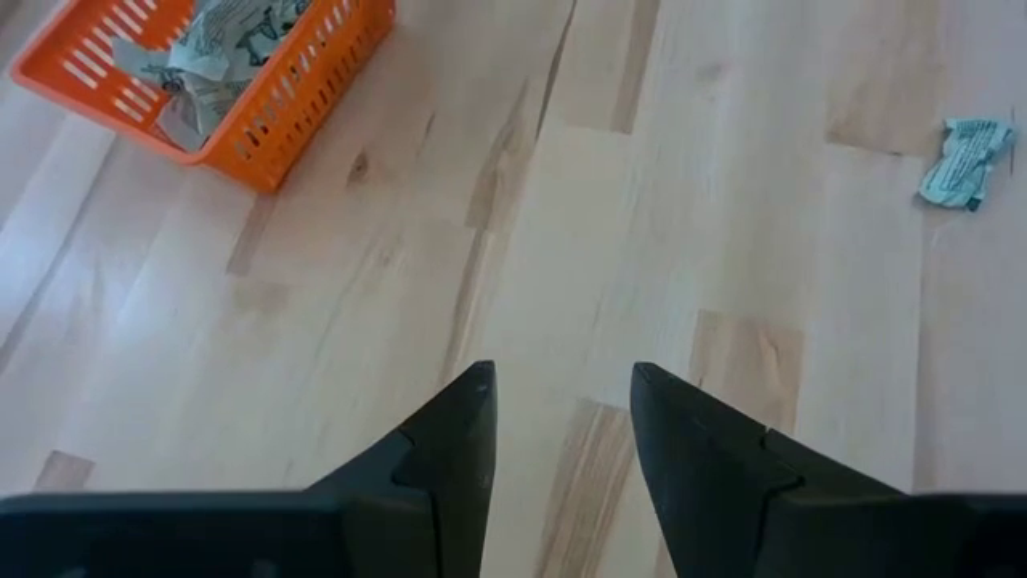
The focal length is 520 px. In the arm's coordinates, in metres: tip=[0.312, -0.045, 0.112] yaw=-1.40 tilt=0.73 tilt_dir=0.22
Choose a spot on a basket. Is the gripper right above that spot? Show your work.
Basket: at (66, 69)
Going straight down, the gripper lands at: (555, 441)
Gap right in the image ~ -0.221 m
Gap up in the image ~ 0.161 m
Image right, in the arm's axes = (cos(yaw), sin(yaw)) = (cos(-1.40), sin(-1.40)) = (0.170, -0.985)
Image up, in the arm's axes = (-sin(yaw), cos(yaw)) = (0.985, 0.170)
Move = gap right * image right + gap up * image up = -0.221 * (0.170, -0.985) + 0.161 * (0.985, 0.170) = (0.121, 0.245) m
Goal = tip + move = (0.312, -0.045) + (0.121, 0.245) = (0.433, 0.200) m
Distance to move = sqrt(0.121**2 + 0.245**2) = 0.273 m
Lined up (within 0.02 m)? 0.273 >= 0.02, so no
